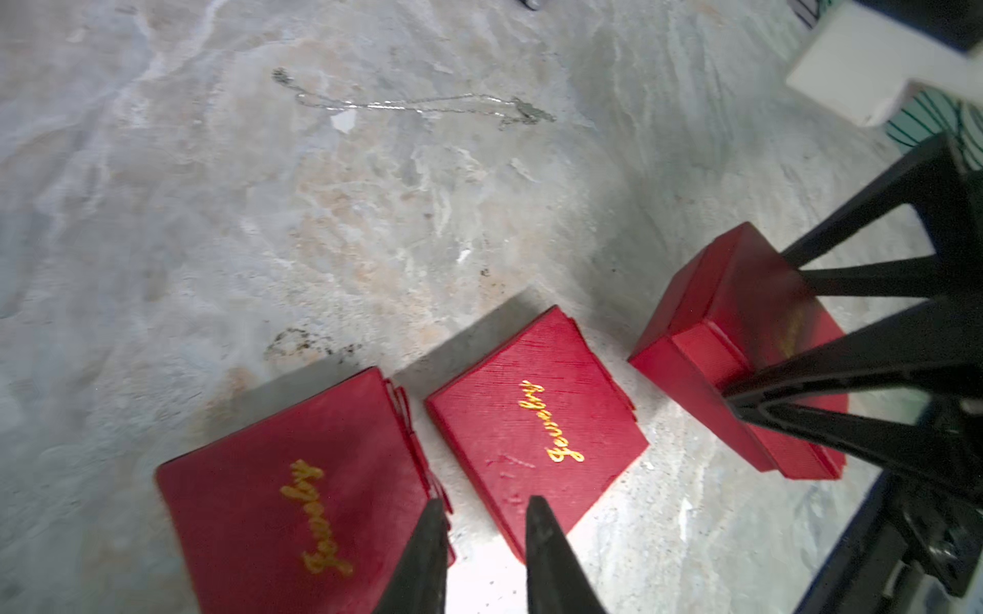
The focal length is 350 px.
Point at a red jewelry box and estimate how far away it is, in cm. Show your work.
Position in the image: (534, 416)
Edge pixels: (486, 356), (591, 504)
Span in pixels = sqrt((591 - 486)**2 + (504 - 356)**2) = 181 px
Actual span ~ 8.2 cm
Distance from the camera = focal length * actual span / span in pixels = 350 * 8.2 / 181 = 15.9 cm
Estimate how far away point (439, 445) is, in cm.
18.6
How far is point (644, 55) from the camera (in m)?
0.322
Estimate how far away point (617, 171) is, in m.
0.274
